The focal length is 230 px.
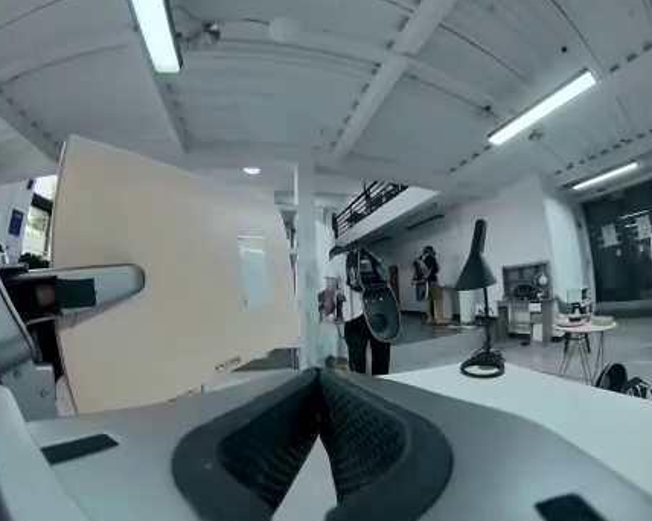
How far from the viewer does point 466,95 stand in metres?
1.897

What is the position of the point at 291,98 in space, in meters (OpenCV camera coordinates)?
(-0.342, -1.648, 2.032)

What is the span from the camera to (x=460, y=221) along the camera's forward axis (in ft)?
15.292

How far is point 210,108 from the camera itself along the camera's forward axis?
2.004 meters

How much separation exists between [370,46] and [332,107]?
2.831ft

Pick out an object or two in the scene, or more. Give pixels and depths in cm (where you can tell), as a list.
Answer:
- person (354,308)
- table (597,409)
- box (172,278): 21.0 cm

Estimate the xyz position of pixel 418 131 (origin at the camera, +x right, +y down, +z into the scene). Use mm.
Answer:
(1179, -1634, 2594)

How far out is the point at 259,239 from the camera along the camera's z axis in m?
0.338

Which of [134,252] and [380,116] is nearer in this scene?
[134,252]

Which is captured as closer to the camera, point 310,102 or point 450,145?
point 310,102

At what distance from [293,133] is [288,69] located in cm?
93.7

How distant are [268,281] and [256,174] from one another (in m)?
3.733

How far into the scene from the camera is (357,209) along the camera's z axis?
5.587 meters

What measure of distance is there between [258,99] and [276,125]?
45.2 centimetres

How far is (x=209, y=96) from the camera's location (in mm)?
1840

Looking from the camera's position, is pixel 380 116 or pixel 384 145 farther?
pixel 384 145

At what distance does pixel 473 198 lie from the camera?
4379 mm

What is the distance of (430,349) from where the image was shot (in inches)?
124.25
